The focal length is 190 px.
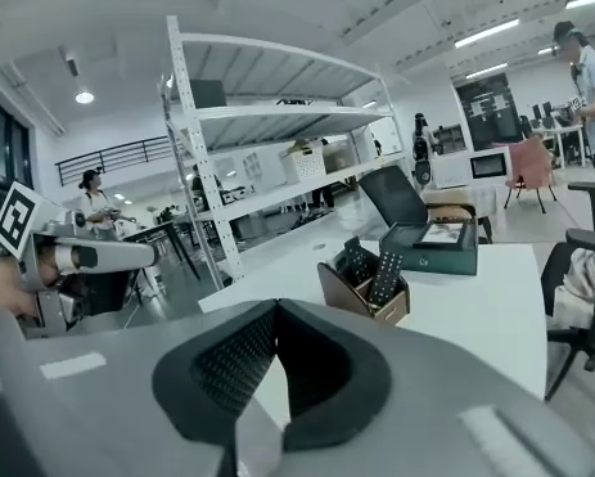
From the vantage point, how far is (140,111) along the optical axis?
4.046 meters

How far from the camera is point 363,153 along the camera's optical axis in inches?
85.04

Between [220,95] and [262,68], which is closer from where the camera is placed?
[220,95]

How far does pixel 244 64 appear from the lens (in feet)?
2.900

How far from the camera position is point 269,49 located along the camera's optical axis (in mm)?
778

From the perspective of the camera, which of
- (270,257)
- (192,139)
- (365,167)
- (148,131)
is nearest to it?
(192,139)

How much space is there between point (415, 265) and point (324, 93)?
2.019 metres

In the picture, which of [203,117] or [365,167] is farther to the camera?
[365,167]

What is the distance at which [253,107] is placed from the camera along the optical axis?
751 mm

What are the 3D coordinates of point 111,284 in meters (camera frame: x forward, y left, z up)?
(0.172, 0.214, -0.064)

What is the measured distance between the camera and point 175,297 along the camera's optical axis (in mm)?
1780

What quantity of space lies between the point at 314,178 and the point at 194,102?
0.953 metres

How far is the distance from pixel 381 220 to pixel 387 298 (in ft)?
4.025

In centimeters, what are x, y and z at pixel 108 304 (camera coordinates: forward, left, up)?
(17.5, 22.6, -9.1)

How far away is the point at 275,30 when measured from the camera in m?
1.370

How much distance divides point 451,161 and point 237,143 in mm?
1710

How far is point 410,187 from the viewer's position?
47.88 inches

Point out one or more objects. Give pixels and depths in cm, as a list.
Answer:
- remote (386,274): 34.9 cm
